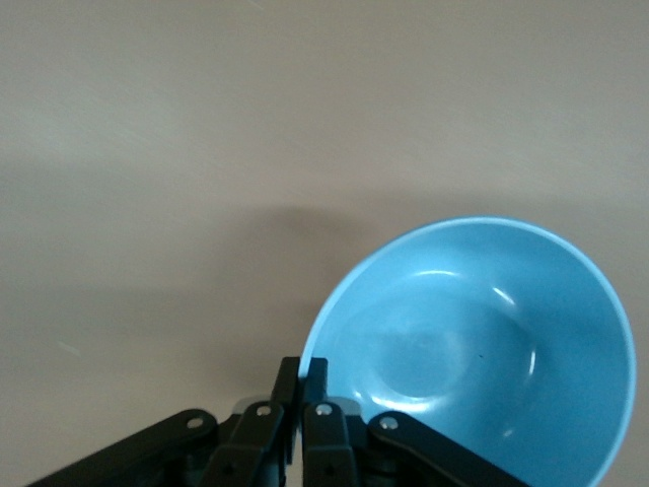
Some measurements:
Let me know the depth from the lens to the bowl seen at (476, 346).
Its depth is about 7.4 in.
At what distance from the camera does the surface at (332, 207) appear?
The depth is 10.2 in.
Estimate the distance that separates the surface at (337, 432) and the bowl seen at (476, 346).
roughly 4.1 in
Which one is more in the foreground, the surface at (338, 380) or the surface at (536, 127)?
Going with the surface at (338, 380).
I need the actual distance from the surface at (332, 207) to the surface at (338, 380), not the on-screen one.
Roughly 4.6 in.
